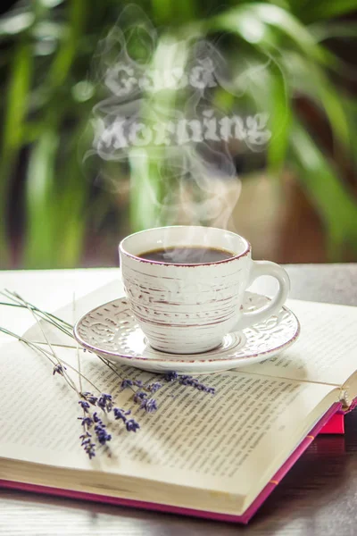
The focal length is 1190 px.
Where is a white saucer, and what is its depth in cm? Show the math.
Pixel: (138, 353)
Edges: (74, 335), (294, 340)
Span in the image = √((294 - 74)² + (340 - 335)²) = 220 px
Physical span ≈ 14.5 cm
Distance from the camera = focal length · physical span / span in the image = 1190 · 14.5 / 220 = 78.4 cm
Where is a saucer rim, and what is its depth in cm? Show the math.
Pixel: (171, 356)
Edges: (78, 342), (294, 340)
Span in the image = √((294 - 78)² + (342 - 340)²) = 216 px
Physical span ≈ 13.7 cm
Distance from the camera = focal length · physical span / span in the image = 1190 · 13.7 / 216 = 75.5 cm
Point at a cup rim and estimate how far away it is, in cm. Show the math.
Pixel: (183, 263)
Edges: (119, 247), (251, 247)
Span in the image = 251 - 119 = 132 px
Physical span ≈ 8.7 cm
Distance from the camera = focal length · physical span / span in the image = 1190 · 8.7 / 132 = 78.4 cm
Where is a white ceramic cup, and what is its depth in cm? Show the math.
Pixel: (194, 288)
Edges: (124, 283), (286, 296)
Span in the image = √((286 - 124)² + (296 - 283)²) = 163 px
Physical span ≈ 10.4 cm
Distance from the camera = focal length · physical span / span in the image = 1190 · 10.4 / 163 = 75.9 cm
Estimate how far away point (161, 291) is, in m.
0.75
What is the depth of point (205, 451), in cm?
66.5
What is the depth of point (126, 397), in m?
0.73
